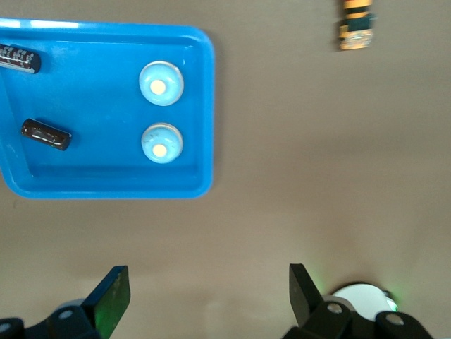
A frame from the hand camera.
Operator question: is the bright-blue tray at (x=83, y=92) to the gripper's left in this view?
Yes.
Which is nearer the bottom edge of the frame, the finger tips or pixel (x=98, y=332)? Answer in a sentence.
Pixel (x=98, y=332) is closer to the bottom edge than the finger tips.
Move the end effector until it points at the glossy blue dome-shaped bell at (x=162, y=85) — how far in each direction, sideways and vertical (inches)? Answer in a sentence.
For a straight-on approach to the glossy blue dome-shaped bell at (x=162, y=85), shift the end effector 3.0 inches to the left and 6.0 inches up.
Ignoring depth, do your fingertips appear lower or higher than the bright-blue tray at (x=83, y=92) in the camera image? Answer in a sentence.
In the camera image, the fingertips appear lower than the bright-blue tray at (x=83, y=92).
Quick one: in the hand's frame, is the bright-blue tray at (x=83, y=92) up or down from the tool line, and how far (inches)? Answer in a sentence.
The up/down offset of the bright-blue tray at (x=83, y=92) from the tool axis, in the gripper's own frame, is 5.9 inches up.
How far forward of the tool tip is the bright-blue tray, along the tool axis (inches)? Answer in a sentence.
In the pointing direction, the distance still to close between the jaws and the bright-blue tray is 10.6 inches.
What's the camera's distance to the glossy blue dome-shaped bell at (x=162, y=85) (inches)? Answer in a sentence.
Along the camera's viewing axis, the glossy blue dome-shaped bell at (x=162, y=85) is 14.7 inches out.
